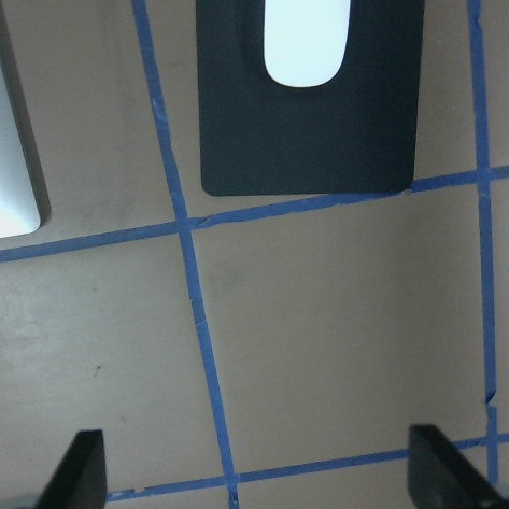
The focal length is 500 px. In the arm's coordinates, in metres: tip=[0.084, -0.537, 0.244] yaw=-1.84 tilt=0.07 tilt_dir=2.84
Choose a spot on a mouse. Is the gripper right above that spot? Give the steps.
Mouse: pixel (307, 43)
Where the gripper would land: (232, 274)
Gap right in the image ≈ 0.055 m
Gap up in the image ≈ 0.171 m
Image right, in the arm's axes = (cos(yaw), sin(yaw)) = (cos(-1.84), sin(-1.84)) = (-0.266, -0.964)
Image up, in the arm's axes = (-sin(yaw), cos(yaw)) = (0.964, -0.266)
Move = gap right × image right + gap up × image up = 0.055 × (-0.266, -0.964) + 0.171 × (0.964, -0.266) = (0.150, -0.099) m
Goal = tip + move = (0.084, -0.537) + (0.150, -0.099) = (0.234, -0.636) m
Distance to move = √(0.150² + (-0.099)²) = 0.180 m
Lined up (within 0.02 m)? 0.180 ≥ 0.02, so no
